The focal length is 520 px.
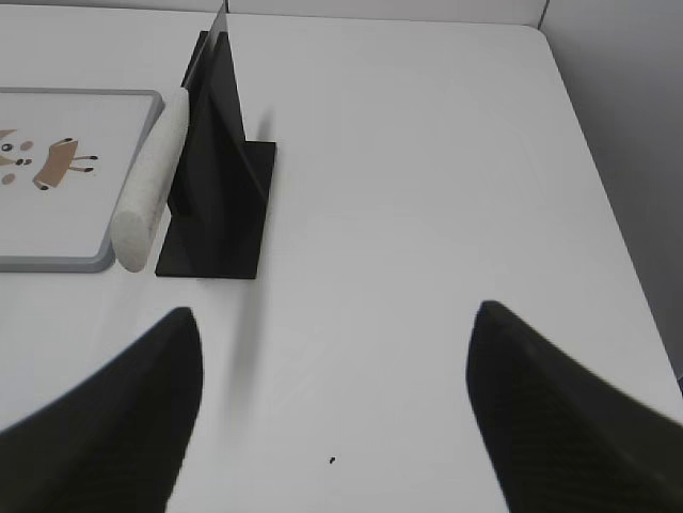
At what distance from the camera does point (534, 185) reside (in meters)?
0.476

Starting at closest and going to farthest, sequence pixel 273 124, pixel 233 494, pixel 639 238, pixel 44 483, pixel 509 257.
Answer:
pixel 44 483 → pixel 233 494 → pixel 509 257 → pixel 273 124 → pixel 639 238

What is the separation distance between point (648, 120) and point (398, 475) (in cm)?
46.8

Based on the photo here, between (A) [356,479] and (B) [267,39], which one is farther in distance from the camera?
(B) [267,39]

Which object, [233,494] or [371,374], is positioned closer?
[233,494]

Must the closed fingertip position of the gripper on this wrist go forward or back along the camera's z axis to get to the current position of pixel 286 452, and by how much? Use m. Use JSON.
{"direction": "forward", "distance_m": 0.208}

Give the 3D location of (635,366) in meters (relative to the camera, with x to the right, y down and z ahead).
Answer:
(0.205, 0.091, 0.372)

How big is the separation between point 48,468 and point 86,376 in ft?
1.085

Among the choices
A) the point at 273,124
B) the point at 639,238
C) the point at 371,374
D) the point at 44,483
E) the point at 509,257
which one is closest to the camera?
the point at 44,483

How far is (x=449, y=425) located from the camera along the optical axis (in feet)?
1.123

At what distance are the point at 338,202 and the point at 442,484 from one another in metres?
0.235

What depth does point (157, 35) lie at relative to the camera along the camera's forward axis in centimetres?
60.6

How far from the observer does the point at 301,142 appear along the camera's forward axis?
1.650ft

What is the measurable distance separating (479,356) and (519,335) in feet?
0.053

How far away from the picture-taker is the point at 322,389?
0.354 m

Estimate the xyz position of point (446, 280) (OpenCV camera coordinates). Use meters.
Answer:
(0.081, 0.034, 0.411)

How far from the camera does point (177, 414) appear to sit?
0.337 feet

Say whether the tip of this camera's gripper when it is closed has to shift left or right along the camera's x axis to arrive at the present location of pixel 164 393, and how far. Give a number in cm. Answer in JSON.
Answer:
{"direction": "left", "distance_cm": 3.1}

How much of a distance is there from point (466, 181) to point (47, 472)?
1.466 feet

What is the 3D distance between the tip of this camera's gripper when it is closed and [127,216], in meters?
0.172

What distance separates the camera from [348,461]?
327 millimetres

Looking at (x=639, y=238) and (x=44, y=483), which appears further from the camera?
(x=639, y=238)

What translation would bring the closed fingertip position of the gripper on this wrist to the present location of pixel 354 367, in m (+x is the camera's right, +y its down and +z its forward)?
(0.009, 0.065, 0.244)

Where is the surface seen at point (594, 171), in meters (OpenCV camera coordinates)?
(0.233, -0.061, 0.490)

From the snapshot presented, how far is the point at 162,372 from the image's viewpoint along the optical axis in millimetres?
95

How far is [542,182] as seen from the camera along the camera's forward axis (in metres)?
0.478

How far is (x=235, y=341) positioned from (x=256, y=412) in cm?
5.4
